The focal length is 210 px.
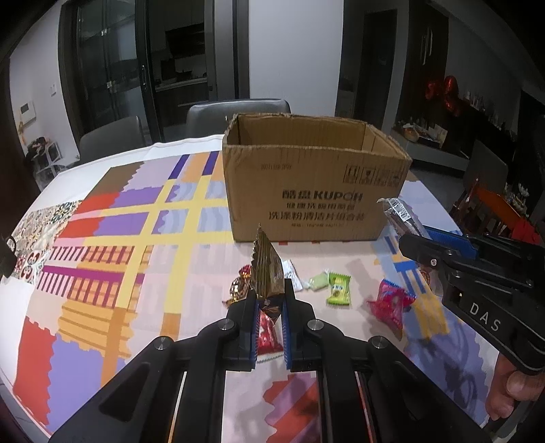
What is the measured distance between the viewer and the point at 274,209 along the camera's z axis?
26.0 centimetres

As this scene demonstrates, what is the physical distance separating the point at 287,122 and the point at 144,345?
0.381 meters

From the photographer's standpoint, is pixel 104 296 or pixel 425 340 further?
pixel 104 296

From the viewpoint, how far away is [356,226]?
285 millimetres

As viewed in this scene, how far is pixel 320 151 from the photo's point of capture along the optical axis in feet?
0.660

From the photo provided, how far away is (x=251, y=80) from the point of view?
107.7 cm

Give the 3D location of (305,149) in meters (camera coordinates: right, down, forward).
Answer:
(0.036, -0.084, 0.200)

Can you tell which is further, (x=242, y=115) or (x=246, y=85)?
(x=246, y=85)

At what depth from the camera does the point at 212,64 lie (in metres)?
1.138

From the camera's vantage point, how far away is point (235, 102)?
621 millimetres

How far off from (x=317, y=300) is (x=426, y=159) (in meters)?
2.588

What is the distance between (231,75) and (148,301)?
57.46 inches

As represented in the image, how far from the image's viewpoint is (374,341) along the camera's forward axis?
60 mm

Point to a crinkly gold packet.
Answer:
(266, 269)

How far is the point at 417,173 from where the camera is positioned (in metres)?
2.010

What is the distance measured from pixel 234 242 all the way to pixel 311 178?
152 millimetres

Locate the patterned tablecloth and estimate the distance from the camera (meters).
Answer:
(112, 238), 0.314 meters

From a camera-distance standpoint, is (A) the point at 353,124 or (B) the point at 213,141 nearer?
(A) the point at 353,124

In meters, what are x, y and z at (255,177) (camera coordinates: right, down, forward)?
(-0.016, -0.059, 0.226)
